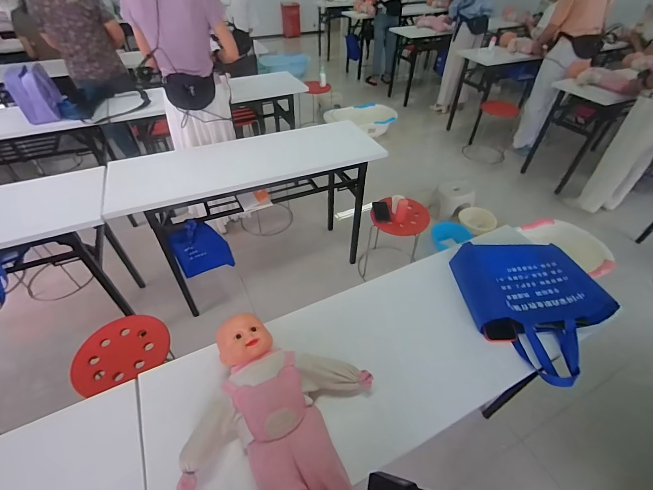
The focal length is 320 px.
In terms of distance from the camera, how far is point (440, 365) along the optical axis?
2.802 ft

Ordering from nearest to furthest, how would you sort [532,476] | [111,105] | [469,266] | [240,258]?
[469,266], [532,476], [111,105], [240,258]

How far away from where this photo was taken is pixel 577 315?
819 mm

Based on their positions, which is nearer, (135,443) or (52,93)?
(135,443)

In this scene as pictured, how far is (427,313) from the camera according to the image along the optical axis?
87.7 cm

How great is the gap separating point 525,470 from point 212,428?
53.13 inches

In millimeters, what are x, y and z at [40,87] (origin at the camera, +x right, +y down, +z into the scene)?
(-1473, -811, 1627)

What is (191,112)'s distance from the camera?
162.8 cm

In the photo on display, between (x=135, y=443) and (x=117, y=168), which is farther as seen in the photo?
(x=117, y=168)

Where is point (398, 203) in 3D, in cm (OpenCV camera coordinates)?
(36.8, -21.0, 161.6)

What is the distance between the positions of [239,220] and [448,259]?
1629mm

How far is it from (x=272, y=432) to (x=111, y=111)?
2.008 metres

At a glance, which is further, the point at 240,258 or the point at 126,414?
the point at 240,258

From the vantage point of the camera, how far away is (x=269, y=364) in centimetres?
66.9

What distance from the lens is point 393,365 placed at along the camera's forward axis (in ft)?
2.986

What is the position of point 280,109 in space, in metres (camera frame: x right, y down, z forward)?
(-0.366, -1.070, 2.488)

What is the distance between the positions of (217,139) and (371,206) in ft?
3.052

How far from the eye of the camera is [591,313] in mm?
801

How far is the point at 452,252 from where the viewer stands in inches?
39.08

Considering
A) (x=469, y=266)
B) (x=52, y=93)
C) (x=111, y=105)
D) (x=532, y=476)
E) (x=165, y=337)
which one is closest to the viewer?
(x=469, y=266)

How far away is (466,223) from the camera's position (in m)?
2.347

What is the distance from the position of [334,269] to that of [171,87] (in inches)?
57.89

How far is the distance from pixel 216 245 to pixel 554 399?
1622 mm
